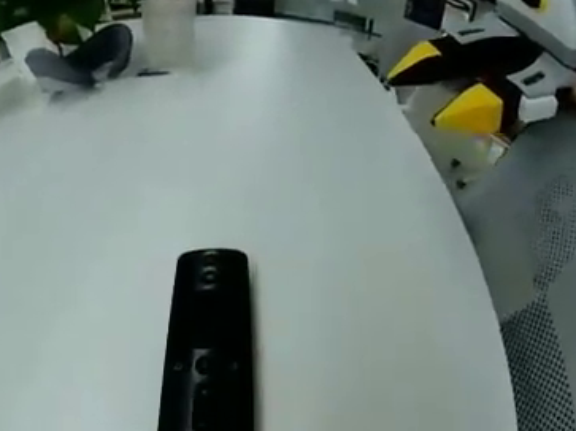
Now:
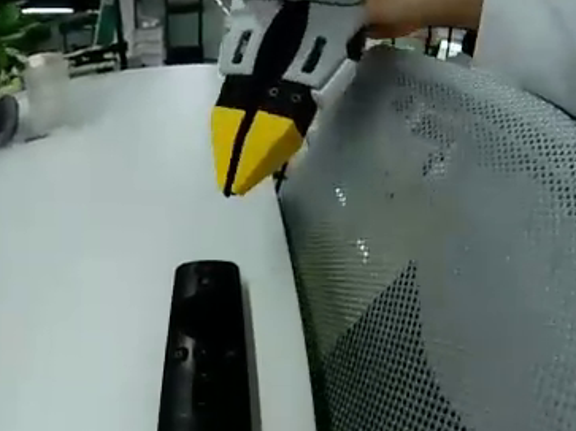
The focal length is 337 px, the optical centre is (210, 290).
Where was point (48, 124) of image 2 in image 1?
[166, 60]
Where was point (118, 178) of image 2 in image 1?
[291, 142]
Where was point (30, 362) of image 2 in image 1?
[282, 374]
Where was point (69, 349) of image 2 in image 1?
[326, 361]
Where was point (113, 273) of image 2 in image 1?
[344, 268]
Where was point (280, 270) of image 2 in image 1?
[480, 291]
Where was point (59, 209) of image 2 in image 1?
[236, 168]
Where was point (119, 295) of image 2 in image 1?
[361, 298]
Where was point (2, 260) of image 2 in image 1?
[183, 223]
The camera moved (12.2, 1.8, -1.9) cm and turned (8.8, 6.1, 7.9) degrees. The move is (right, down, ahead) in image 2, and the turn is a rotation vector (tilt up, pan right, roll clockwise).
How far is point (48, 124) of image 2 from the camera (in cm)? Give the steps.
Match in image 1: (166, 60)
Lens distortion: too large to triangulate
Depth: about 48.0 cm
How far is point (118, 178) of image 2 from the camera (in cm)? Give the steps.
Match in image 1: (291, 142)
Lens distortion: too large to triangulate
Depth: about 32.5 cm
